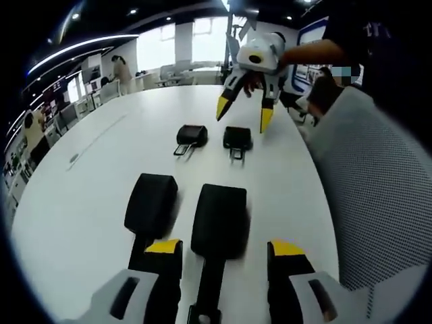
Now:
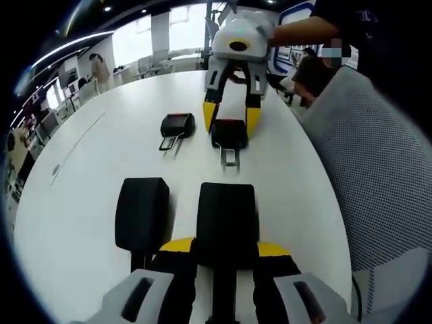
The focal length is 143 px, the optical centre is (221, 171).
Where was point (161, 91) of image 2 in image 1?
[180, 101]
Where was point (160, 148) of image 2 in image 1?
[175, 153]
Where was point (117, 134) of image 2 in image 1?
[137, 136]
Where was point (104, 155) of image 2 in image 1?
[123, 153]
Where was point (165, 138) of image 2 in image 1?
[179, 145]
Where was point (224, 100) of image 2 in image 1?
[237, 115]
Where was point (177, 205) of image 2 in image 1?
[183, 202]
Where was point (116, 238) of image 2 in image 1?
[125, 221]
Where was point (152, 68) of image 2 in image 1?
[173, 77]
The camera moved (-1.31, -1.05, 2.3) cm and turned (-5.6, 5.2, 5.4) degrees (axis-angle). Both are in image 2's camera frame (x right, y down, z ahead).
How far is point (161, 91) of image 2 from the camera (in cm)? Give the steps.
In image 1: (180, 101)
Lens distortion: too large to triangulate
Estimated depth ≈ 38.4 cm
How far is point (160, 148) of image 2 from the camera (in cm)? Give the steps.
In image 1: (175, 153)
Lens distortion: small
Without the rotation = (175, 153) rotated by (5.6, -5.2, -5.4) degrees = (157, 143)
Shift in y = 143 − 148 = -5 px, too small to triangulate
Estimated depth ≈ 19.4 cm
